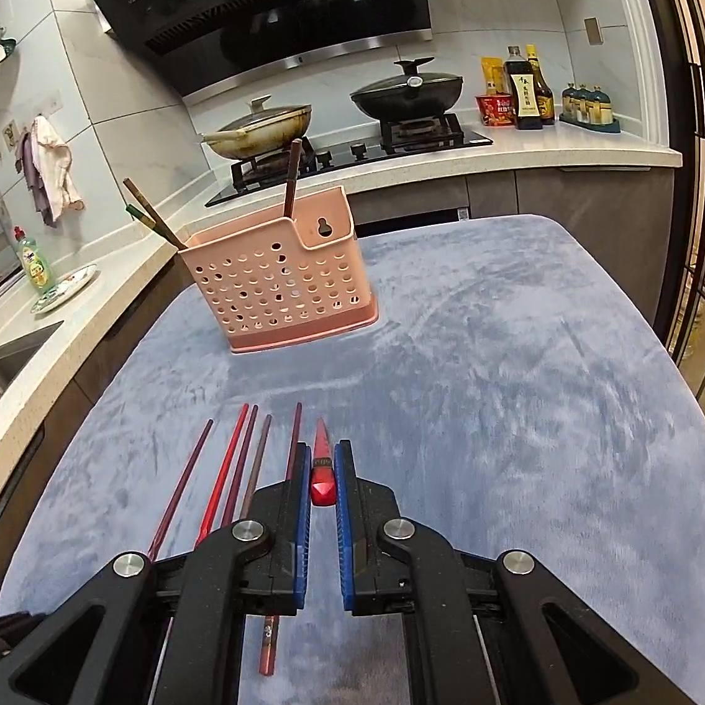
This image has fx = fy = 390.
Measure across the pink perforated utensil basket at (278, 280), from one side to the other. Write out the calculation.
Physical span ≈ 16.1 cm
Edges: (258, 211), (301, 342)
Span in the image = √((301 − 258)² + (342 − 211)²) = 138 px
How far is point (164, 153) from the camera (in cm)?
102.5
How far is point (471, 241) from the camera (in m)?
0.509
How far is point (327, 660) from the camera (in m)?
0.179
